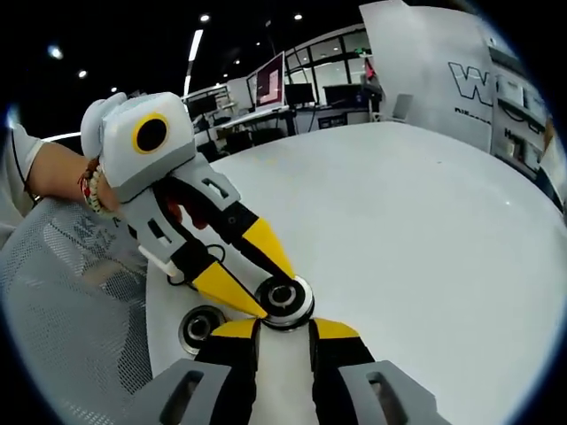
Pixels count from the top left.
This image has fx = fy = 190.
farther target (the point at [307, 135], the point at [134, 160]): the point at [307, 135]
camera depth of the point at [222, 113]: 356.3cm
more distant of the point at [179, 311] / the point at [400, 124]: the point at [400, 124]
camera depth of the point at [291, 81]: 329.6cm
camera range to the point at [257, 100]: 78.4cm
